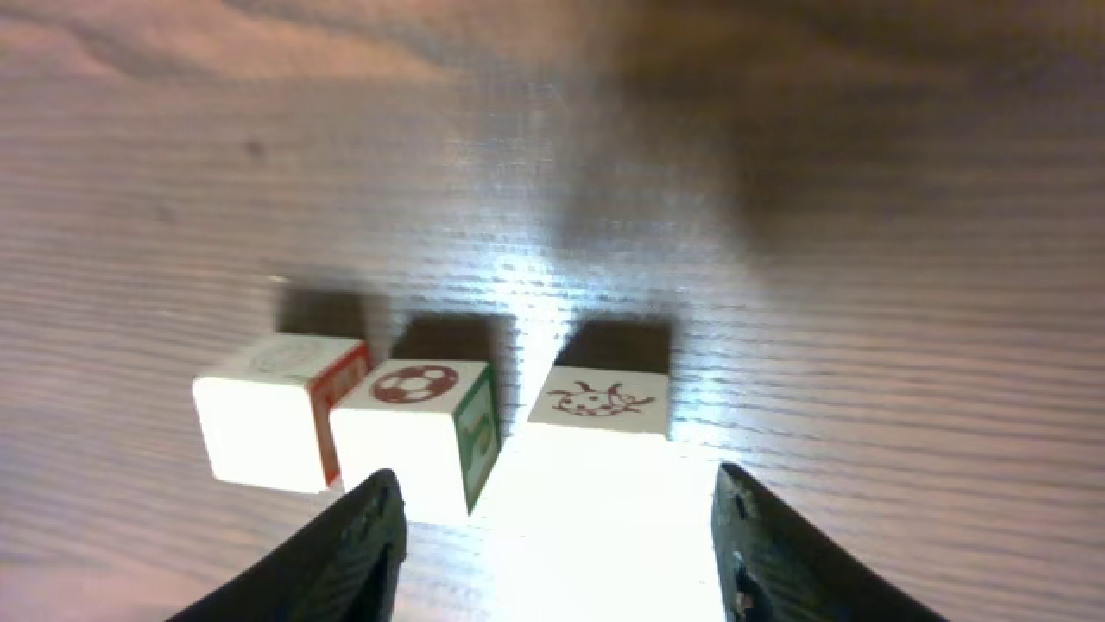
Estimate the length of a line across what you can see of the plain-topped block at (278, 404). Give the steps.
True span: about 4.3 cm
Opposite edges: (270, 488), (286, 333)
Apparent span = sqrt((286 - 270)^2 + (488 - 333)^2) = 156 px
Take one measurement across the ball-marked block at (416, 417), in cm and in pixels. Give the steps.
True span: about 4.1 cm
Opposite edges: (413, 518), (418, 359)
Apparent span = sqrt((418 - 413)^2 + (518 - 359)^2) = 159 px
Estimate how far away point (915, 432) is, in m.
0.137
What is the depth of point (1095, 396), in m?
0.126
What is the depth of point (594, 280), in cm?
14.1
